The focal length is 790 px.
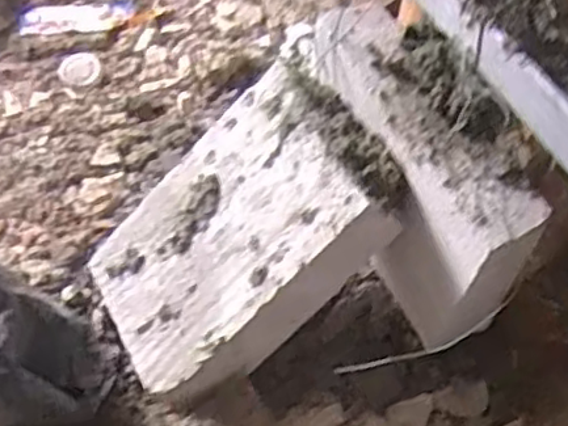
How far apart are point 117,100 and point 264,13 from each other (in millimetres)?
247

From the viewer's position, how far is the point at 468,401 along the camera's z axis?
2.527 ft

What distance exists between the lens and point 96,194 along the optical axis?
3.076 ft

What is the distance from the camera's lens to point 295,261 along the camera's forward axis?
699mm

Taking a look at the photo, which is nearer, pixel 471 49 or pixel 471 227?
pixel 471 49

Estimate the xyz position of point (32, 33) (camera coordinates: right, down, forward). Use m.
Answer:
(-0.337, -0.241, 1.081)

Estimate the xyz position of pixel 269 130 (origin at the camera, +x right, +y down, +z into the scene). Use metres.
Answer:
(-0.014, -0.079, 0.757)

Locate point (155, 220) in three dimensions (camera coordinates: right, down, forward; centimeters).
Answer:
(-12.8, 0.8, 80.2)

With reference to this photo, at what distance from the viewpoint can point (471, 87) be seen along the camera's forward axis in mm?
684

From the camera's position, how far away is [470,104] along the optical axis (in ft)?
2.26

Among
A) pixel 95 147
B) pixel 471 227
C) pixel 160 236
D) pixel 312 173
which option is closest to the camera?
pixel 471 227

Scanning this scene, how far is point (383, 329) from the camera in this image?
32.03 inches

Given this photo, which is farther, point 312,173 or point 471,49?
point 312,173

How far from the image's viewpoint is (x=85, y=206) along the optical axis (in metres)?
0.93

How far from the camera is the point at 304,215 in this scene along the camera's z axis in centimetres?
71.1

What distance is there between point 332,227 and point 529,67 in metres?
0.23

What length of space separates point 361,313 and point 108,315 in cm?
25.8

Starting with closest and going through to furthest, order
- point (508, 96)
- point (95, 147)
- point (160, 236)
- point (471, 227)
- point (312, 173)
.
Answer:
point (508, 96), point (471, 227), point (312, 173), point (160, 236), point (95, 147)

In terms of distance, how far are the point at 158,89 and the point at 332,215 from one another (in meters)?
0.44

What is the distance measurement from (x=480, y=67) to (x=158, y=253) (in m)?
0.38

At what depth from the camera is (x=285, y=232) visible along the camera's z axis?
2.355ft

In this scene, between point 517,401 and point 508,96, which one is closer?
point 508,96

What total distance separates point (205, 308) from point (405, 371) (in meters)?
0.21
